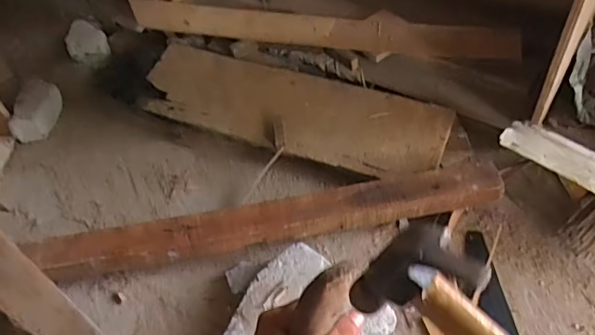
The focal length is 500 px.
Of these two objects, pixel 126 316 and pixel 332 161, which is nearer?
pixel 126 316

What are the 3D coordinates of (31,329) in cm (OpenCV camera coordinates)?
(-32.2, 19.6, 61.1)

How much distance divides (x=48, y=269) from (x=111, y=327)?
13.2 centimetres

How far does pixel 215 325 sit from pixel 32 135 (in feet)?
1.995

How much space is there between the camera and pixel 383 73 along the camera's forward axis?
3.519 ft

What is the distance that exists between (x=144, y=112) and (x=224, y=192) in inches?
11.35

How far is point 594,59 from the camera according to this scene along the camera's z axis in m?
1.051

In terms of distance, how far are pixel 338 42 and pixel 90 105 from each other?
57.2cm

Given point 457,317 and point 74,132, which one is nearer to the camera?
point 457,317

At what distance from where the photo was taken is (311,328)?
1.237 ft

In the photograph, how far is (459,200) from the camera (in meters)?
0.822

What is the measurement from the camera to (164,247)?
788mm

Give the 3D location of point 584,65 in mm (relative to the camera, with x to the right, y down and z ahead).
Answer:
(569, -202, 1001)

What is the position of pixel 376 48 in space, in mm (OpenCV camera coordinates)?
(169, -254, 1076)

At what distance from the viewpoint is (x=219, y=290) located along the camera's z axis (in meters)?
0.806

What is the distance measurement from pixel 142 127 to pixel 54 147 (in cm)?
18.5

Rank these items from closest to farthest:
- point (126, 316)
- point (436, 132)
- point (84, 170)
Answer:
point (126, 316), point (436, 132), point (84, 170)

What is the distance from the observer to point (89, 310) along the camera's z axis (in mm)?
819

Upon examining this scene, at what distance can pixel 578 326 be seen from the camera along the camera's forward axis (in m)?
0.738

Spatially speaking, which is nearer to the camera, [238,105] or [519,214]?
[519,214]

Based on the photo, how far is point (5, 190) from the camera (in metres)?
0.990

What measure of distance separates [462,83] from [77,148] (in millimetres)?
805

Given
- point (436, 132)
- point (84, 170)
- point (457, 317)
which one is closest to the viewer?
point (457, 317)
